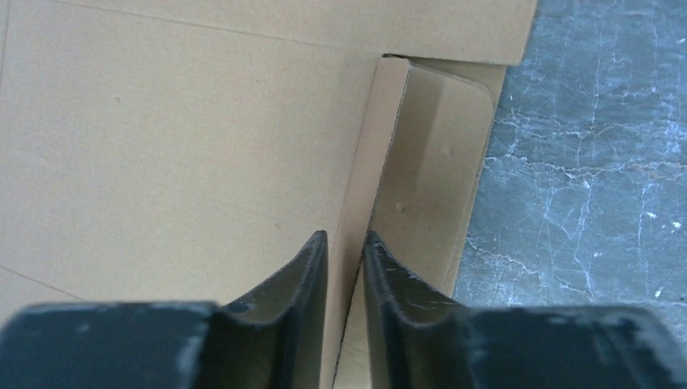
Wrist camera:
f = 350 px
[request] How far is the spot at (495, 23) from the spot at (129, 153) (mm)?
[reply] Straight line: 218 mm.
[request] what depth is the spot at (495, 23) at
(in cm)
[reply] About 16.7 cm from the camera.
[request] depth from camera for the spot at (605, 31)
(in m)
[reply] Around 0.160 m.
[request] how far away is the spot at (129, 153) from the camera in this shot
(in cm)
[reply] I'd say 21.3 cm.
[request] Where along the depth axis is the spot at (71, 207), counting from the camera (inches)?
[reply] The camera is 8.8 in from the spot at (71, 207).
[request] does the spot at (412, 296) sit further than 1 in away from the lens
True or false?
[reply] True.
